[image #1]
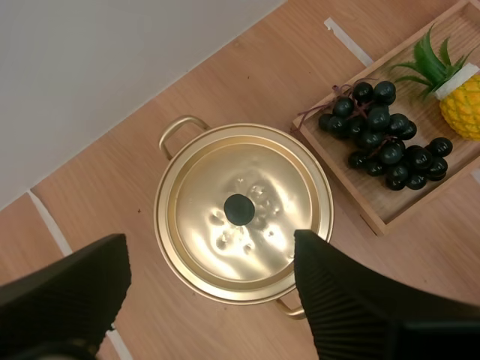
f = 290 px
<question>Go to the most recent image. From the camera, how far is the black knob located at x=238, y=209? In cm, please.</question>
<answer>About 25.0 cm</answer>
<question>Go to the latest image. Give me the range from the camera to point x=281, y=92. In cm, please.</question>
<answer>About 37.3 cm</answer>
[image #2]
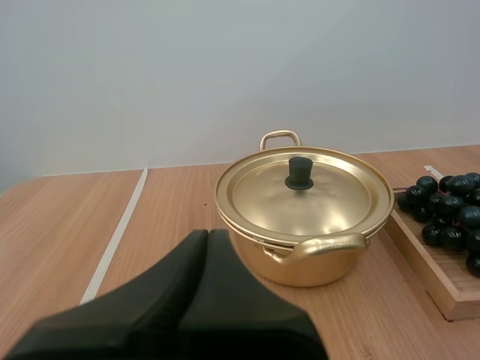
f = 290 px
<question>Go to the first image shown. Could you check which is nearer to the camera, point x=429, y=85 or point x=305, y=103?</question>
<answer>Point x=429, y=85</answer>
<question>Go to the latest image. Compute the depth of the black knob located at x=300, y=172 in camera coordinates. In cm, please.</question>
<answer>About 27.8 cm</answer>
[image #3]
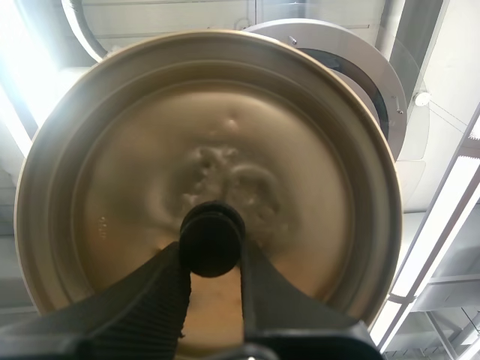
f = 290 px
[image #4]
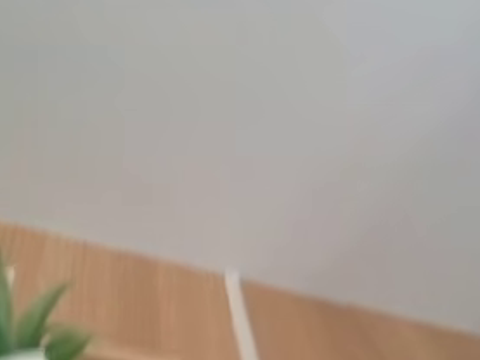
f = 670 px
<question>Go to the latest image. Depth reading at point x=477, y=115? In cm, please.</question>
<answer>About 50.8 cm</answer>
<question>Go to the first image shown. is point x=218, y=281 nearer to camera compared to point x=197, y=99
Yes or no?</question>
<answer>Yes</answer>
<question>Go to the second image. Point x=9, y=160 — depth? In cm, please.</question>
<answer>About 47.9 cm</answer>
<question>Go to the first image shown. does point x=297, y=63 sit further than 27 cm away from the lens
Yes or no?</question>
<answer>Yes</answer>
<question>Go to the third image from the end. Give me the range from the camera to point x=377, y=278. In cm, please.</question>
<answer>About 28.0 cm</answer>
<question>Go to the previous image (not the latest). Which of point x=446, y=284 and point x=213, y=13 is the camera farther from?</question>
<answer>Point x=446, y=284</answer>
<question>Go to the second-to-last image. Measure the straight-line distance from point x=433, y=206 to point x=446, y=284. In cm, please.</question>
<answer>About 113.9 cm</answer>
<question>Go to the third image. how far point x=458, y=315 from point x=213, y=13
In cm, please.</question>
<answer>About 375.5 cm</answer>
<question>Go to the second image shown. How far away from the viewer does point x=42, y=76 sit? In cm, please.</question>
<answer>About 41.3 cm</answer>
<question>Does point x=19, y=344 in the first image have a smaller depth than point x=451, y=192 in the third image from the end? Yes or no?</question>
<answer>Yes</answer>
